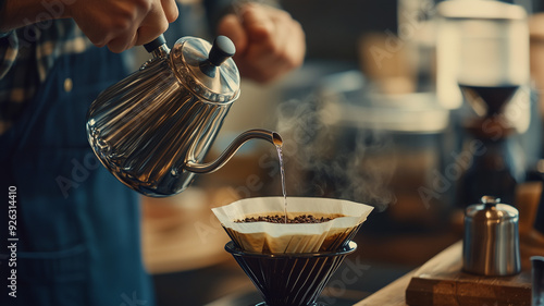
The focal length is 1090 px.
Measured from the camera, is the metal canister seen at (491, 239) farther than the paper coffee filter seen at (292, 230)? yes
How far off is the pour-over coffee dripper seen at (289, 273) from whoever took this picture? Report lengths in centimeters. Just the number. 94.9
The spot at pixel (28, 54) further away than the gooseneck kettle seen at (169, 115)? yes
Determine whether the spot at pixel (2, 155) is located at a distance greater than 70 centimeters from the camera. yes
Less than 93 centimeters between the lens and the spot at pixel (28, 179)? no
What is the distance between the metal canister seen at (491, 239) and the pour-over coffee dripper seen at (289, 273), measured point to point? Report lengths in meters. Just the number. 0.319
